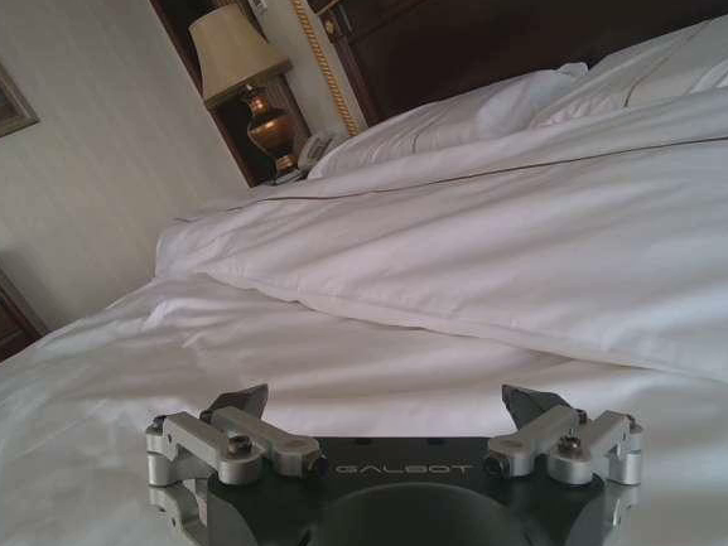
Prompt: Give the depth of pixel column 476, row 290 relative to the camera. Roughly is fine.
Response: 40 cm

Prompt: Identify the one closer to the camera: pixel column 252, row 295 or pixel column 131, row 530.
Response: pixel column 131, row 530

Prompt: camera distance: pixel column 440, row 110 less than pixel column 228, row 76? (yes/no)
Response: yes

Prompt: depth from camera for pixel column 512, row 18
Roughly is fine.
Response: 129 cm

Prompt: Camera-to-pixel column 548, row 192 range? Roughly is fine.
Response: 40 cm

